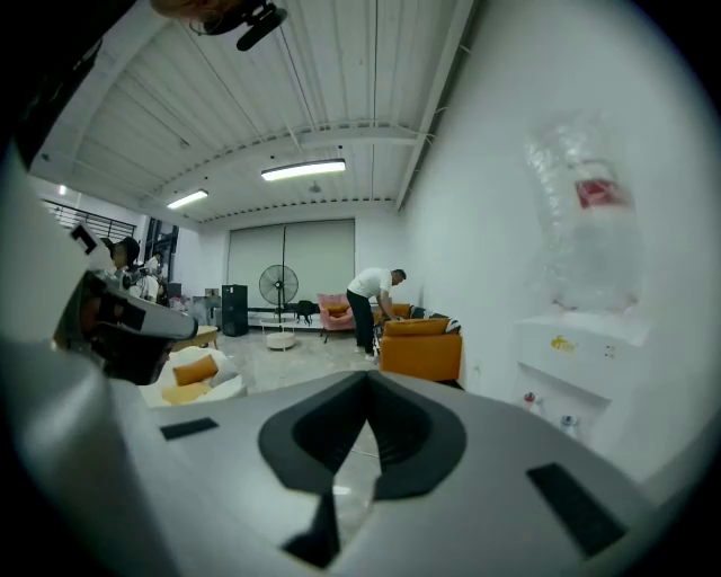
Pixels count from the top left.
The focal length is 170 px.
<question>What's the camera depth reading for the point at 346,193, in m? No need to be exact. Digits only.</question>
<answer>3.3</answer>
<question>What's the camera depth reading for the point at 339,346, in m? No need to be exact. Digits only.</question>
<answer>2.7</answer>
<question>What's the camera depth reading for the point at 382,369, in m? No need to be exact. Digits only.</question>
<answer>1.3</answer>
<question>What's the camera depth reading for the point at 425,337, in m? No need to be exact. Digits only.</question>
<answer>1.3</answer>
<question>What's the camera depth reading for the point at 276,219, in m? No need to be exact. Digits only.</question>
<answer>3.7</answer>
